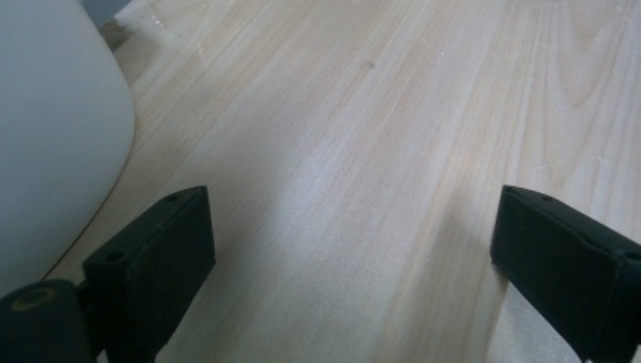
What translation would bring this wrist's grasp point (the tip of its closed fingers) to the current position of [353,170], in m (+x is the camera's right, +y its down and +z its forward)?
(0.002, -0.012, 0.002)

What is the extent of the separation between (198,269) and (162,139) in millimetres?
62

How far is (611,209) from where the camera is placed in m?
0.111

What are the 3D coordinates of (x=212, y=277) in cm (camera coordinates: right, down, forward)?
(-3.2, 2.9, 9.8)

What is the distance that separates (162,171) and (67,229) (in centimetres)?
3.2

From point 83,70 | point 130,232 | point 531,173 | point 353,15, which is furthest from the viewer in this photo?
point 353,15

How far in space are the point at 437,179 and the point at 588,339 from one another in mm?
62

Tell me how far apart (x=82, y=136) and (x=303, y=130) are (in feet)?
0.225

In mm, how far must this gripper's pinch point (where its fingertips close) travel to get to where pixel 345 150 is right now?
20

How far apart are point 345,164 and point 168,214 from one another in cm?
6.4

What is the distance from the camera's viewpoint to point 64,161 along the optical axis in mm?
87

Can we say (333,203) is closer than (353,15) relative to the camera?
Yes

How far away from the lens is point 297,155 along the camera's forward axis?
118 millimetres

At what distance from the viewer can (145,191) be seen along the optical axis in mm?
110

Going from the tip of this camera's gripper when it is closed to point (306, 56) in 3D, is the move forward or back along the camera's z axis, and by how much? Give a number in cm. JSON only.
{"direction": "forward", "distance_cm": 2.8}

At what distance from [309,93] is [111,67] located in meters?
0.070

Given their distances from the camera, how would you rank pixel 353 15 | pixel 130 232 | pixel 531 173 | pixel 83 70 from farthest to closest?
pixel 353 15
pixel 531 173
pixel 83 70
pixel 130 232

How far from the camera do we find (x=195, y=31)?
0.149m

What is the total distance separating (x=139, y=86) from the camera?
13.2 cm

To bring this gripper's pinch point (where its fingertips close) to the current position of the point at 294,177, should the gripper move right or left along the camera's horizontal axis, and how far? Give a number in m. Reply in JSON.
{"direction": "left", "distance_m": 0.019}

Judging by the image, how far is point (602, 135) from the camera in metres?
0.125

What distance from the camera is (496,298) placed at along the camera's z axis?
0.096m

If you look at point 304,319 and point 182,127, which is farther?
point 182,127

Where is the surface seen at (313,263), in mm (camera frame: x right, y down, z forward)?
(-2, 25, 100)

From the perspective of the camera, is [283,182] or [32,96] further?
[283,182]

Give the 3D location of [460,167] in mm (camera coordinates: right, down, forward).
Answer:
(50, -5, 117)

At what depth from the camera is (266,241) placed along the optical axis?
103 mm
